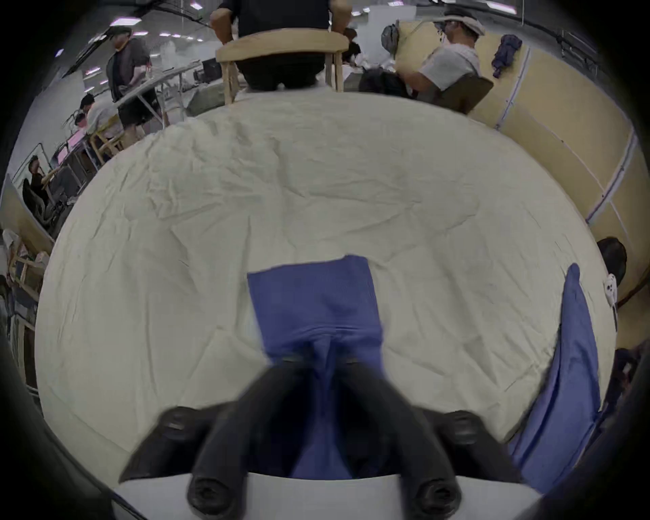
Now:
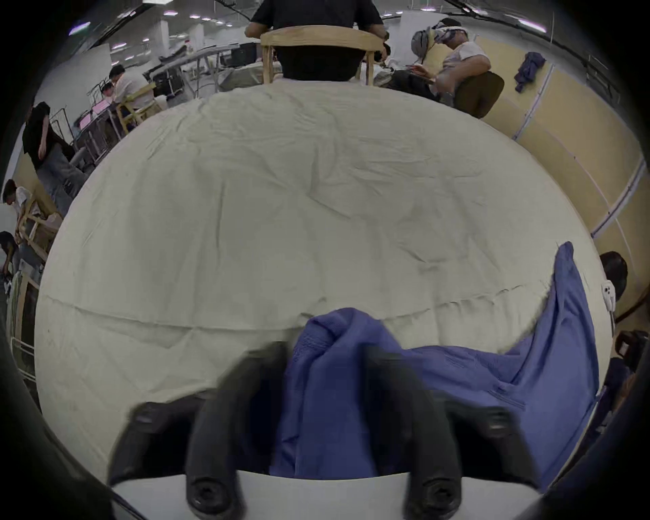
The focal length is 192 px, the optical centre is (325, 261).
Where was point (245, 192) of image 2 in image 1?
[164, 319]
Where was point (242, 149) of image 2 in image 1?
[163, 238]
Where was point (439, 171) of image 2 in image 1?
[411, 230]
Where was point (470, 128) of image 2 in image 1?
[452, 132]
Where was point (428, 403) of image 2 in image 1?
on the gripper
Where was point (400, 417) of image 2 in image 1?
on the gripper
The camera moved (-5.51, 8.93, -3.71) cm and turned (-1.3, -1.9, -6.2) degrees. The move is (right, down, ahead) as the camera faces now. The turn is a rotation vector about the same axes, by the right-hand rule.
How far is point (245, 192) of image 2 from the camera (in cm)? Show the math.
In image 1: (164, 319)
Lens distortion: too large to triangulate
Estimated depth ≈ 15.3 cm
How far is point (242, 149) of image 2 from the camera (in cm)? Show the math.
In image 1: (163, 238)
Lens distortion: too large to triangulate
Estimated depth ≈ 18.9 cm
